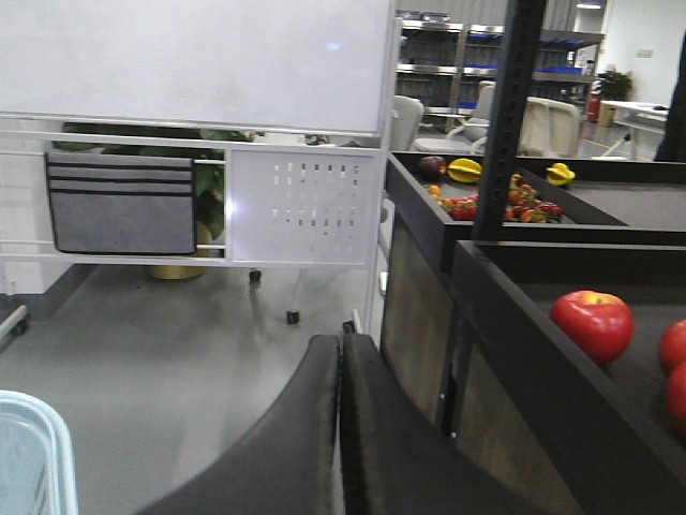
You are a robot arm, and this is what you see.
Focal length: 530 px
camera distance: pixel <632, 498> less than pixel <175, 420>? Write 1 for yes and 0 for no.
1
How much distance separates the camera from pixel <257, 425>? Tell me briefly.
Estimated at 0.08 m.
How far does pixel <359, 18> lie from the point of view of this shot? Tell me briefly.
Roughly 1.44 m.
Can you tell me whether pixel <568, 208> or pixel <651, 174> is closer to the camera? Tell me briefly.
Pixel <568, 208> is nearer the lens.
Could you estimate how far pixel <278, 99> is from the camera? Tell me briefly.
That's 1.48 m.
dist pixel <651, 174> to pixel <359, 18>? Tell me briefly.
Roughly 1.07 m in a straight line.
